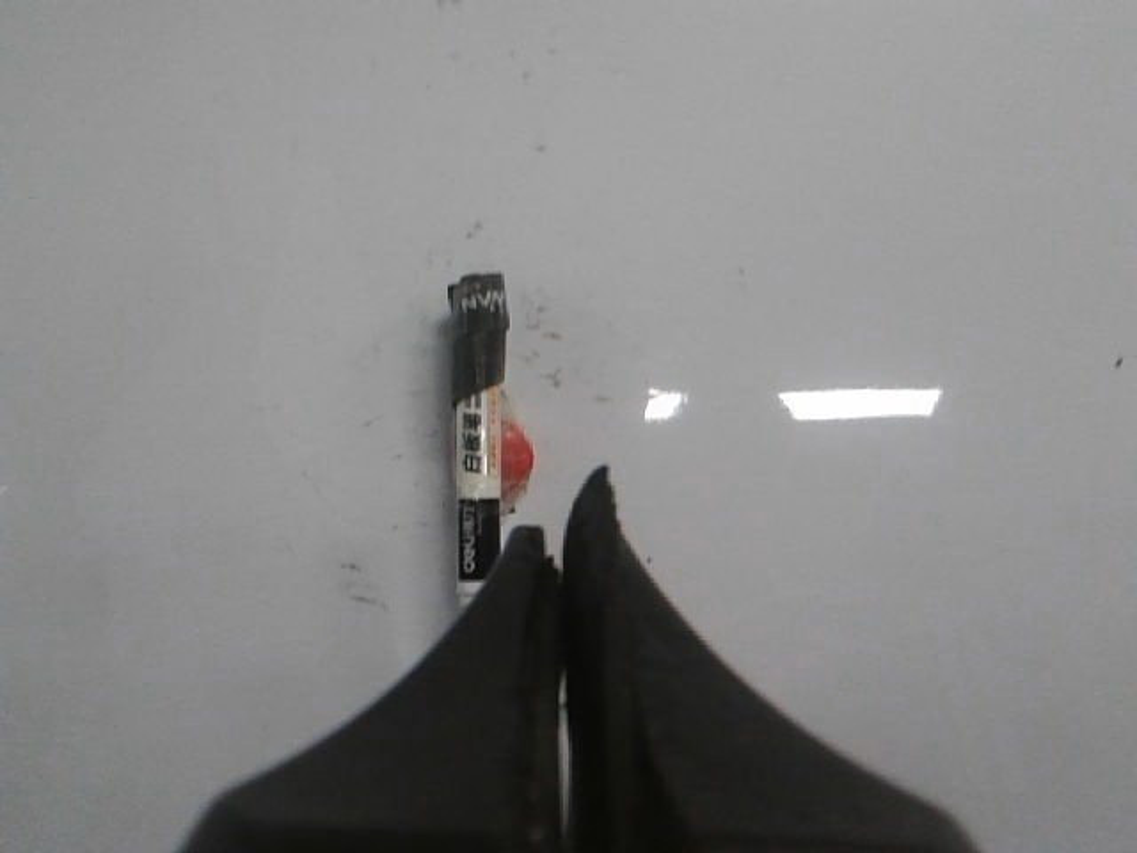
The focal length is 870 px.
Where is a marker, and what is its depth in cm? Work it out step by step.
Position in the image: (480, 318)
Endpoints: (456, 439), (502, 437)
Apparent size = sqrt((502 - 456)^2 + (439 - 437)^2) = 46 px
True size: about 1.6 cm
Distance from the camera = focal length * true size / apparent size = 870 * 1.6 / 46 = 30.3 cm
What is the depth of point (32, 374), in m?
0.329
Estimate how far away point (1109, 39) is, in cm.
35.5
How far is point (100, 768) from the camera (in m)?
0.302
